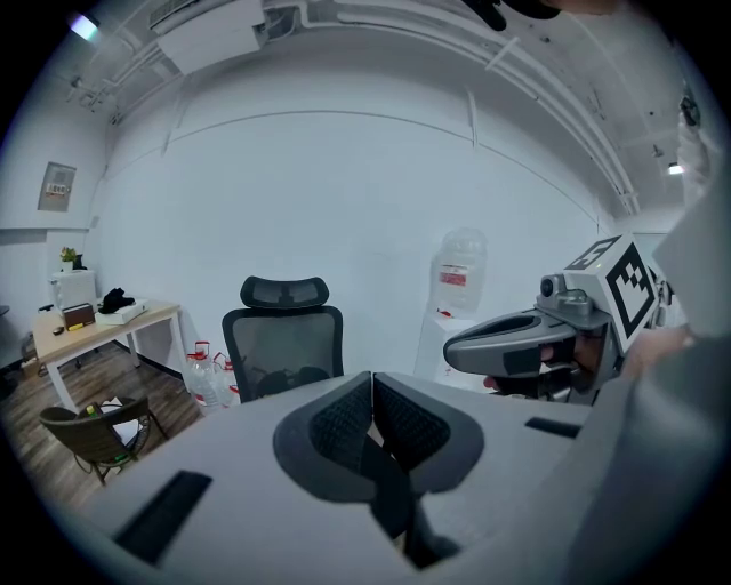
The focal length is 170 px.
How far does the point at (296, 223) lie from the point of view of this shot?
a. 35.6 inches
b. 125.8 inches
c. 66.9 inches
a
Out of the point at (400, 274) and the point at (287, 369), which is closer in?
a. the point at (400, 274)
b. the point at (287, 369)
b
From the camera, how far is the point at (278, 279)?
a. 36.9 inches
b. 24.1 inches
a
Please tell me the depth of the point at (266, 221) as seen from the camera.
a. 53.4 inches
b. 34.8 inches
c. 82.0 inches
b
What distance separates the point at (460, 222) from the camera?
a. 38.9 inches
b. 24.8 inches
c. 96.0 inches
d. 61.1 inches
a
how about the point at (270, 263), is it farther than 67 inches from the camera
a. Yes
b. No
b
